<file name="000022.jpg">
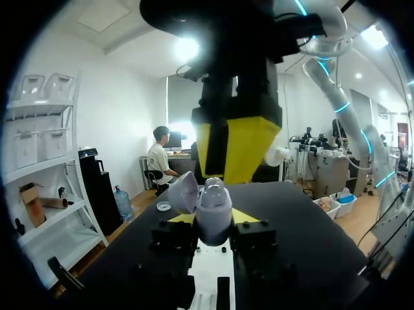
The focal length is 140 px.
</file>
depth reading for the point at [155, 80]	266 cm
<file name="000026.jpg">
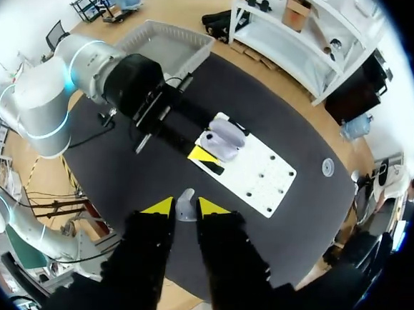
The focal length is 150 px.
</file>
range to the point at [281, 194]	39 cm
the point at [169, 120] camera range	42 cm
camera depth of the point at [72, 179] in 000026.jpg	111 cm
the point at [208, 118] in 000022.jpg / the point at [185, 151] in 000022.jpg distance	243 cm
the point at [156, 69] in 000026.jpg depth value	14 cm
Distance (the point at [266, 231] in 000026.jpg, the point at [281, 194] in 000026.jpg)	12 cm
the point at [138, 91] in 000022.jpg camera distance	214 cm
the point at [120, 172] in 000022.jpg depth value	181 cm
